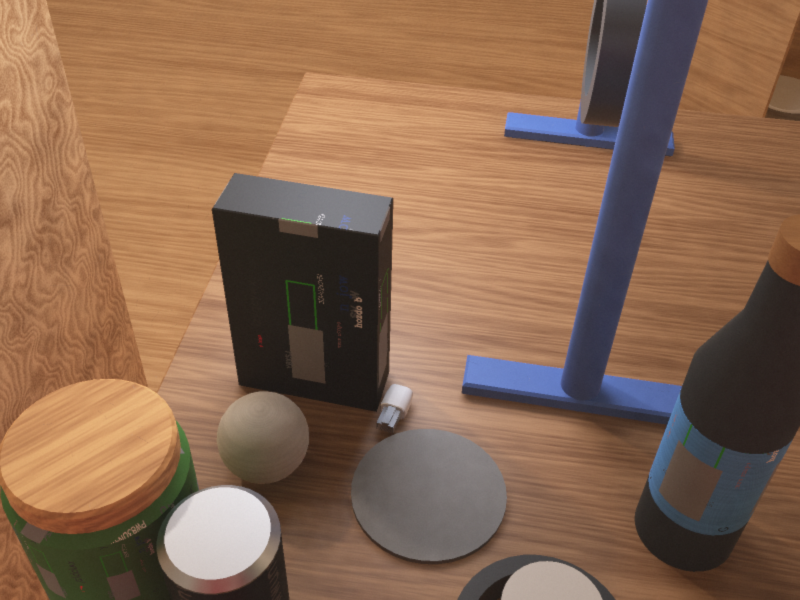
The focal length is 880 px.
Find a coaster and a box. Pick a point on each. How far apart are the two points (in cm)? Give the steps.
Coaster: pixel (428, 496), depth: about 54.5 cm
Box: pixel (307, 288), depth: about 53.1 cm
Gap in the image plane: about 14.9 cm
Depth gap = 54.5 - 53.1 = 1.4 cm
Straight-line distance = sqrt(gap in the image plane^2 + depth gap^2) = sqrt(14.9^2 + 1.4^2) = 15.0 cm
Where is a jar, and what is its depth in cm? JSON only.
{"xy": [95, 488], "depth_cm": 37.4}
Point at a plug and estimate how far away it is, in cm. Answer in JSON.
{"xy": [394, 407], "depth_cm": 58.5}
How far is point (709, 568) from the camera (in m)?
0.516
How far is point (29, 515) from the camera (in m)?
0.369
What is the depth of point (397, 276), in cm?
69.8
